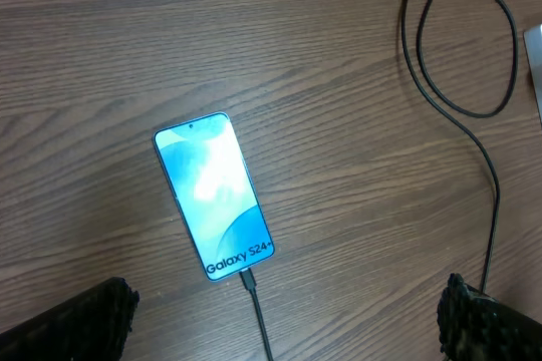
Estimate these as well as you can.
Could you tell me whether the phone would fit into a gap 0.03 m wide? True or false?
false
How far does the phone extend at its longest? I need it in m. Number only.
0.156
the depth at the phone? I need it in m. Number only.
0.317
